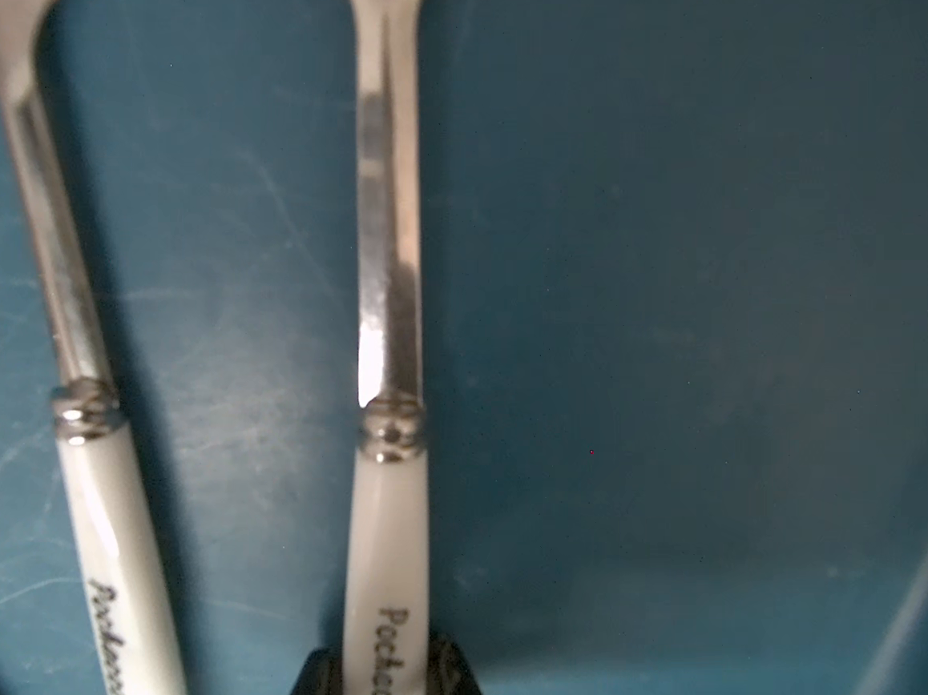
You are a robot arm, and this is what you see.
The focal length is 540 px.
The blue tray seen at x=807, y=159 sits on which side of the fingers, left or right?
right
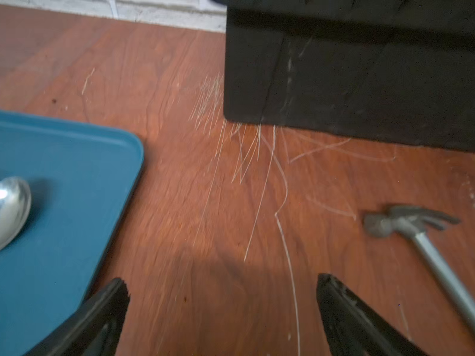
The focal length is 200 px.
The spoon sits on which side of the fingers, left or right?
left
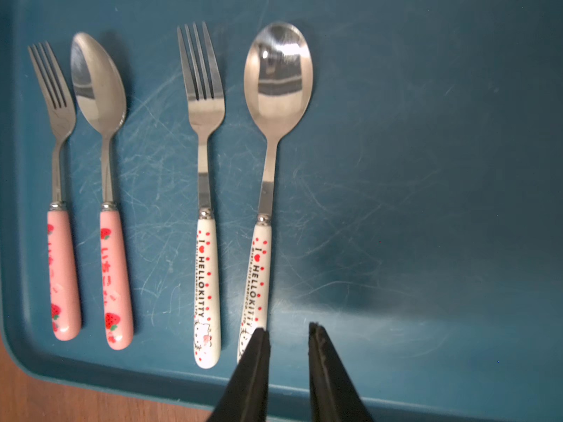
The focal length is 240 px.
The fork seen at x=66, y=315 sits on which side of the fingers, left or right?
left
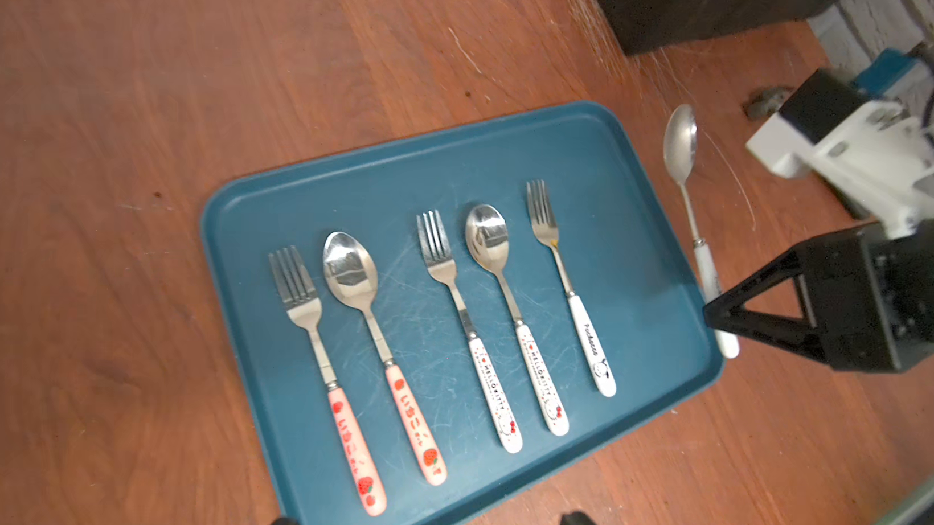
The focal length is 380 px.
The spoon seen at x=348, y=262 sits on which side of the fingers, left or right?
left
